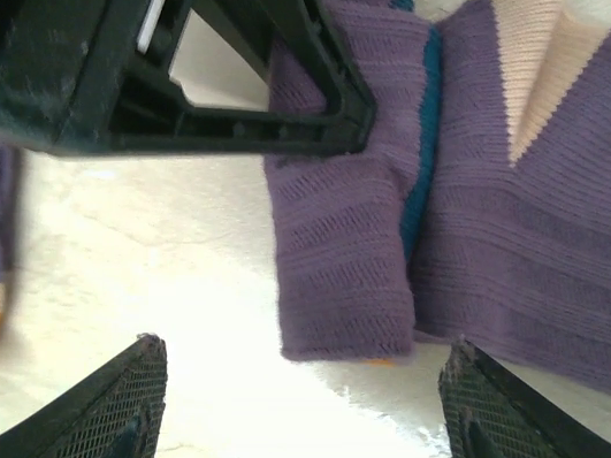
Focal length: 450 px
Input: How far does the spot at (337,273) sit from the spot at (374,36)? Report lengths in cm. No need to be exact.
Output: approx. 6 centimeters
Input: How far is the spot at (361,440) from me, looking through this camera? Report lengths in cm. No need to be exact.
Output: approx. 14 centimeters
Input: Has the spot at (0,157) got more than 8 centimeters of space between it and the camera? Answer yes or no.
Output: yes
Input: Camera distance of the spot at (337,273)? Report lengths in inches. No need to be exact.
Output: approx. 4 inches
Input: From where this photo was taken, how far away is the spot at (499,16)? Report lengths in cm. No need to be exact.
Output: approx. 11 centimeters
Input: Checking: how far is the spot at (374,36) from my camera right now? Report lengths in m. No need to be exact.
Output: approx. 0.11 meters
